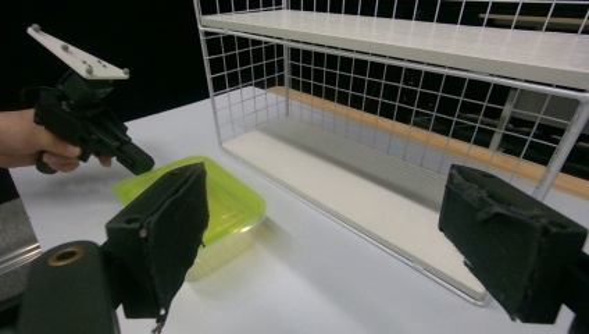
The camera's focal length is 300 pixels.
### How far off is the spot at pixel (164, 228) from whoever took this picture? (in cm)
7.0 centimetres.

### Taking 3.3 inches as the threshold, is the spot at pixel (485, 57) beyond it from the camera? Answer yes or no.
Yes.

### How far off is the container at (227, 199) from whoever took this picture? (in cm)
33.3 centimetres.

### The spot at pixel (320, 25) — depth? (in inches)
13.2 inches.

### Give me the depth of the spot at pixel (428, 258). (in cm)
28.8 centimetres.

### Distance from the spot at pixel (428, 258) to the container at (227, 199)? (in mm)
214 millimetres.

